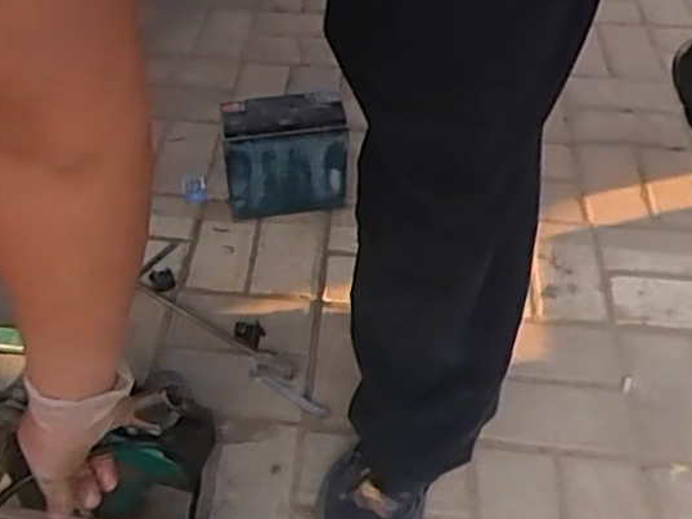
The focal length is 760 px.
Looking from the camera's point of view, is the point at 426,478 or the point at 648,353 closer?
the point at 426,478

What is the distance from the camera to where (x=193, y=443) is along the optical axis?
2.580ft

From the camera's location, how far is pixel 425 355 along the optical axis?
2.276 ft

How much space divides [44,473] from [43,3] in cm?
36.1

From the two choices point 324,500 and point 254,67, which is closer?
point 324,500

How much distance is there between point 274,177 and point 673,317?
1.847ft

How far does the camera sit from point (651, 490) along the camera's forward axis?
2.885 ft

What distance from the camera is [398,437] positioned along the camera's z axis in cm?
73.8

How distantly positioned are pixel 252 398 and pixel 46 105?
658mm

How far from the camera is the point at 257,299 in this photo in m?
1.009

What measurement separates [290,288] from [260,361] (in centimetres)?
12.7

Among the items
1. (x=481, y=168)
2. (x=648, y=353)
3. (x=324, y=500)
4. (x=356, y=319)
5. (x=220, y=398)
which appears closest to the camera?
(x=481, y=168)

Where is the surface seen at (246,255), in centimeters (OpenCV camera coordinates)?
(-14.2, -0.6, 107.8)

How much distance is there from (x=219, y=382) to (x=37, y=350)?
1.575 feet

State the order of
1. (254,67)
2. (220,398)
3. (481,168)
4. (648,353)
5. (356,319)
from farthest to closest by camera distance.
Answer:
(254,67) > (648,353) > (220,398) > (356,319) > (481,168)

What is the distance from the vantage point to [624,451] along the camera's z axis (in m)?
0.911

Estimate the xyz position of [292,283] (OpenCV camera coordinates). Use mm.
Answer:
(-73, 33, 1036)

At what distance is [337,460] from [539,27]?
0.533m

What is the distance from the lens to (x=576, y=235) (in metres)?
1.145

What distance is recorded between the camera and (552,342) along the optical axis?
1016 millimetres

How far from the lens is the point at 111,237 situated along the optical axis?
371 millimetres

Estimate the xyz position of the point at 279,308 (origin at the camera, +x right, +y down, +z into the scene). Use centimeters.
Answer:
(-8.8, 6.6, 100.1)

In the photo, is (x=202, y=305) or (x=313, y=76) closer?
(x=202, y=305)
